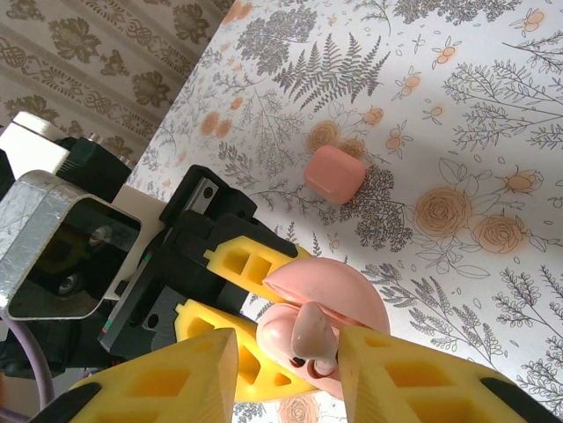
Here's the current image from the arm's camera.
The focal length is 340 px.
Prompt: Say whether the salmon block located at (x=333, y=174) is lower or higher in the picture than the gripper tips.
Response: Higher

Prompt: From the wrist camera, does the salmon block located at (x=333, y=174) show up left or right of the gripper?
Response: right

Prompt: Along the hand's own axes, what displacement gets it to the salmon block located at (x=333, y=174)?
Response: Right 4.5 centimetres, down 2.9 centimetres and forward 22.4 centimetres

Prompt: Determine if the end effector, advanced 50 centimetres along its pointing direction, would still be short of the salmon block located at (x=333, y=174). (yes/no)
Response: No

